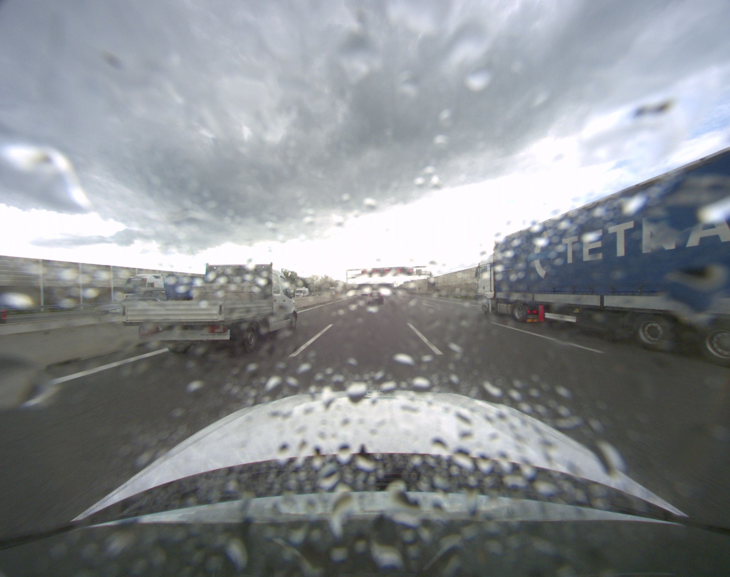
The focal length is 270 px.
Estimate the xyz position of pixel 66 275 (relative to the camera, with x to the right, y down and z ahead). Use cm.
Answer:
(-3700, -141, 3327)

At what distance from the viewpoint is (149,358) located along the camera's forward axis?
402 centimetres

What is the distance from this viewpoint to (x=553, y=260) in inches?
387

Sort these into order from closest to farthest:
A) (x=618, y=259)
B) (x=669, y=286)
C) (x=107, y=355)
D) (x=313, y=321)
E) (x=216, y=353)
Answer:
(x=107, y=355) < (x=216, y=353) < (x=669, y=286) < (x=618, y=259) < (x=313, y=321)

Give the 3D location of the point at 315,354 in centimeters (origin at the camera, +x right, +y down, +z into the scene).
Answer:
(-133, 163, 670)

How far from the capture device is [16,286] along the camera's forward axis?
94.0ft

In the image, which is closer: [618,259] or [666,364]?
[666,364]

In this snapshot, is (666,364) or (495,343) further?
(495,343)

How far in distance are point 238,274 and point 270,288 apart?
2.07 m

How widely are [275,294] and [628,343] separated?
32.9 feet

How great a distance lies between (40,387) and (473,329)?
35.7 feet

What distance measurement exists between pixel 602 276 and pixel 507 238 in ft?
18.9

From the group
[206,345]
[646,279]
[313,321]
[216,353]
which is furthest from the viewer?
[313,321]

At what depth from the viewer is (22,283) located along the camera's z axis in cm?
2909

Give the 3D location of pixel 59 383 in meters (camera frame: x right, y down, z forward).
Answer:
(-5.39, 1.65, 4.74)

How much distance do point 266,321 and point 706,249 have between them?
999 centimetres

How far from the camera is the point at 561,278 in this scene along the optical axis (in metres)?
9.39

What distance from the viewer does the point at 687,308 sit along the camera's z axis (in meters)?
5.63

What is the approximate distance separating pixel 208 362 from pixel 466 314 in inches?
552

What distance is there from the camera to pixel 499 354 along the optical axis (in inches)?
247

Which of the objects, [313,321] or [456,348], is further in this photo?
[313,321]

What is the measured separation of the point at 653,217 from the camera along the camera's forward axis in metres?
6.34

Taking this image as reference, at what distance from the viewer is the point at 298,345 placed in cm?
765
